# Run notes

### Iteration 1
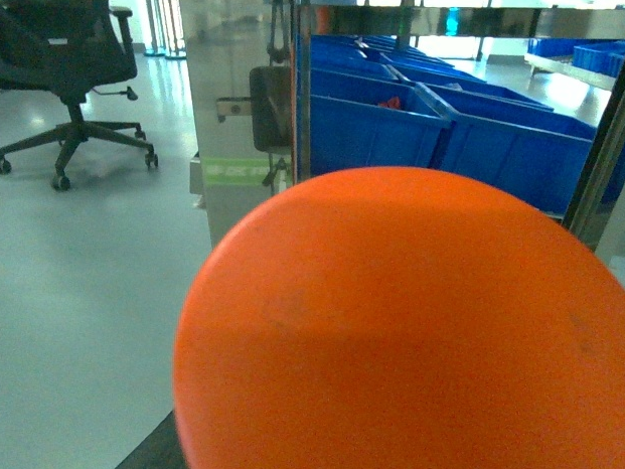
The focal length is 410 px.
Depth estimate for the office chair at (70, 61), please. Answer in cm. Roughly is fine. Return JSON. {"answer_cm": 148}
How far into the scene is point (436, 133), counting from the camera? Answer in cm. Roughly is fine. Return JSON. {"answer_cm": 82}
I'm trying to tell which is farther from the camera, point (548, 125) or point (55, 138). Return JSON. {"answer": "point (55, 138)"}
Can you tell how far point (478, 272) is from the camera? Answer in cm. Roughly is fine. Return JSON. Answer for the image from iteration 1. {"answer_cm": 7}
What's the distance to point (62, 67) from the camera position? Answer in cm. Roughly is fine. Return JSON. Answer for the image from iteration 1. {"answer_cm": 148}

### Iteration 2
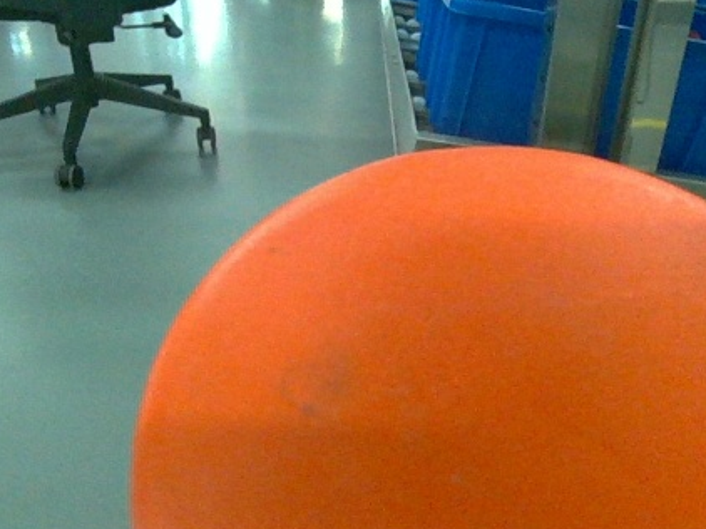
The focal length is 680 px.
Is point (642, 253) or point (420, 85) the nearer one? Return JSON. {"answer": "point (642, 253)"}
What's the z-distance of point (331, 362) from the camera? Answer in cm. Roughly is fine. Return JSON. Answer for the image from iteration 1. {"answer_cm": 6}

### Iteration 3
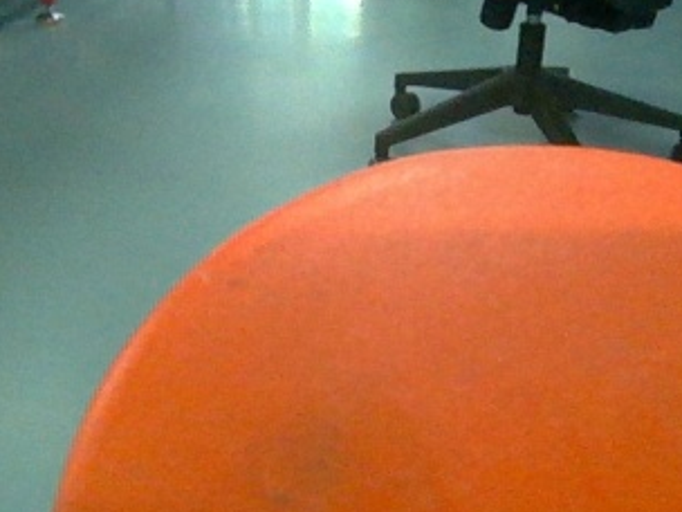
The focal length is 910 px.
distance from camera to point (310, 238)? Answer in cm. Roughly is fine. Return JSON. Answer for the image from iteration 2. {"answer_cm": 8}
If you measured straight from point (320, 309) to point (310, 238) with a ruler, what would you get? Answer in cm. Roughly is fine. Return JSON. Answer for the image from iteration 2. {"answer_cm": 1}
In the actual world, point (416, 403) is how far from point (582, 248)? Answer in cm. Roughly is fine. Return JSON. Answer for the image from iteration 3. {"answer_cm": 3}
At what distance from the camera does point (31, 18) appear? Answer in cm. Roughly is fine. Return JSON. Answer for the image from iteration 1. {"answer_cm": 145}
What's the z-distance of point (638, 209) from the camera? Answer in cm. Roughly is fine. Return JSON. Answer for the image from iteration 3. {"answer_cm": 10}
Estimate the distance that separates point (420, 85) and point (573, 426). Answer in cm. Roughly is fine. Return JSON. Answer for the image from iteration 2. {"answer_cm": 99}
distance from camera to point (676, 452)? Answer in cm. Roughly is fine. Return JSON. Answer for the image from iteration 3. {"answer_cm": 8}
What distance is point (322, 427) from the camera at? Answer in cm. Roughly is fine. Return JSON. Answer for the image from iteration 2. {"answer_cm": 7}
